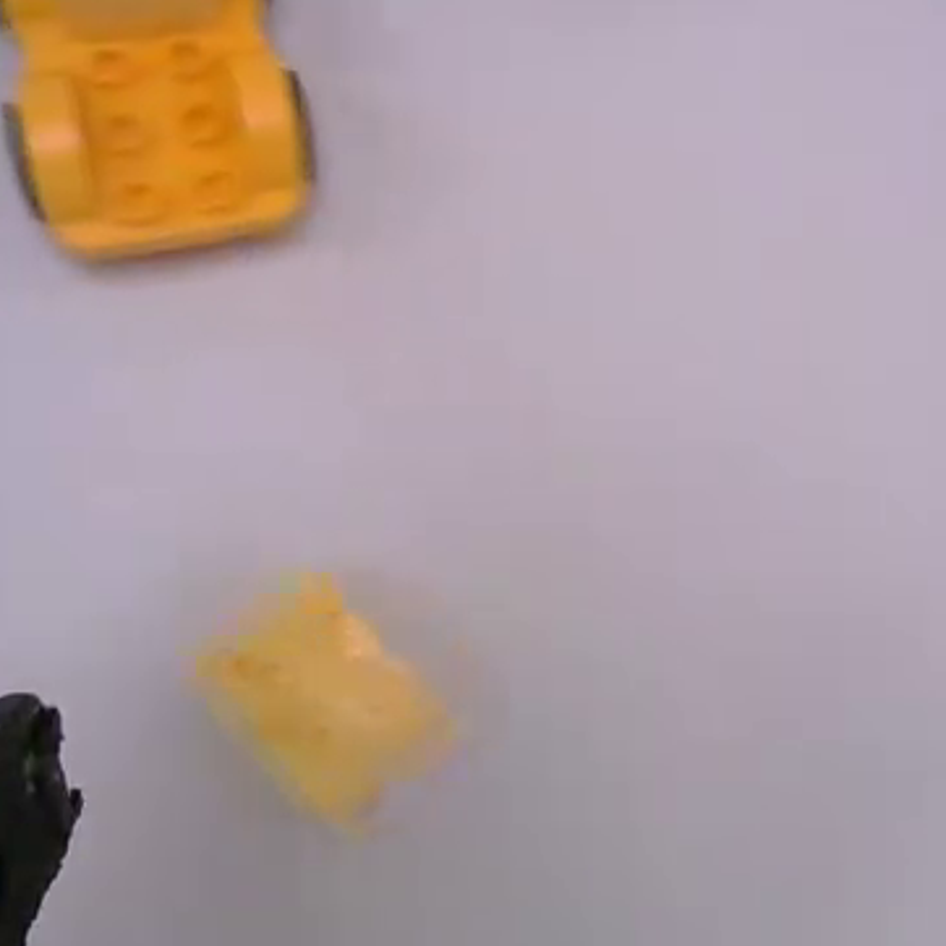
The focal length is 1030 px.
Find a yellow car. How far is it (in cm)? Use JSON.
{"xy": [160, 116], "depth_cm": 22.3}
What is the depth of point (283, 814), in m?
0.218
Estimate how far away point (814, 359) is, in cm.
27.5
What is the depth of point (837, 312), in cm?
28.0
